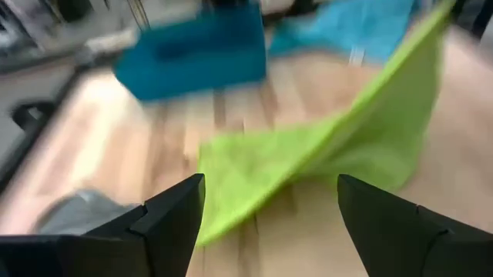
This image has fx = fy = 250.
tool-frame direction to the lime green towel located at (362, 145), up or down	down
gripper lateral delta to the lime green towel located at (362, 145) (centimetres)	right by 11.0
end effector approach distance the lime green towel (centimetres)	15.0
